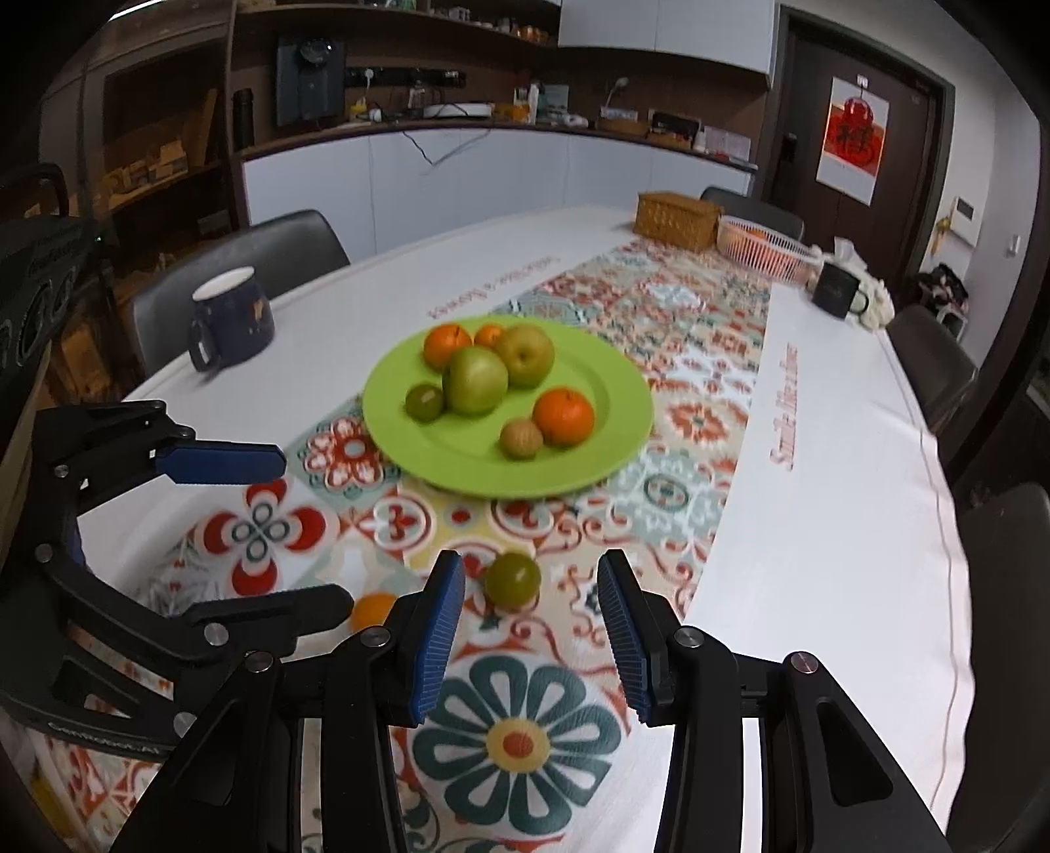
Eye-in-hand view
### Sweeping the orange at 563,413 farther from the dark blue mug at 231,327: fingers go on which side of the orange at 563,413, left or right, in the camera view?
Left

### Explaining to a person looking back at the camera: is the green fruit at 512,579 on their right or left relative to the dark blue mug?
Left

